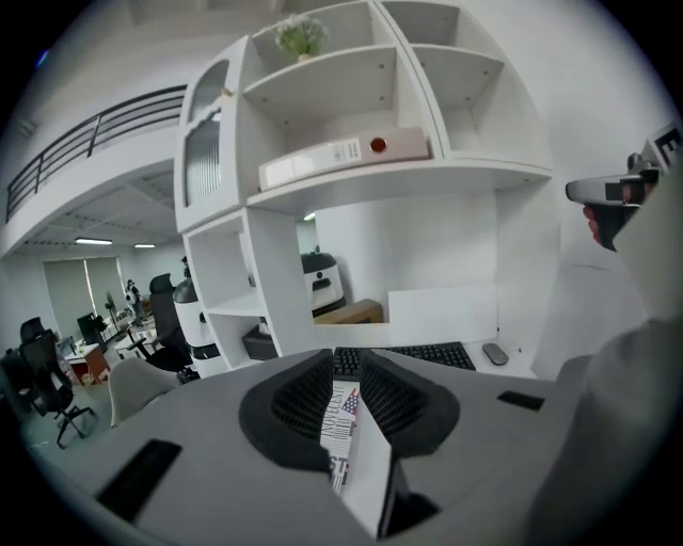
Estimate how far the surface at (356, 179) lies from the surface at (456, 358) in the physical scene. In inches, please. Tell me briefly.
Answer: A string stretched from the surface at (456, 358) to the surface at (356, 179) would measure 21.0 inches.
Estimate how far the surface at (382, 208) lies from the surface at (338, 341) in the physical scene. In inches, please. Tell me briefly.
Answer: A string stretched from the surface at (338, 341) to the surface at (382, 208) would measure 30.8 inches.
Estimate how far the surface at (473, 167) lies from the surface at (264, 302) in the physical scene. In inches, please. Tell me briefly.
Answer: A string stretched from the surface at (264, 302) to the surface at (473, 167) would measure 20.2 inches.
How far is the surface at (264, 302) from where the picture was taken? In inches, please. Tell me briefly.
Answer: From the viewpoint of this photo, the surface at (264, 302) is 13.9 inches away.
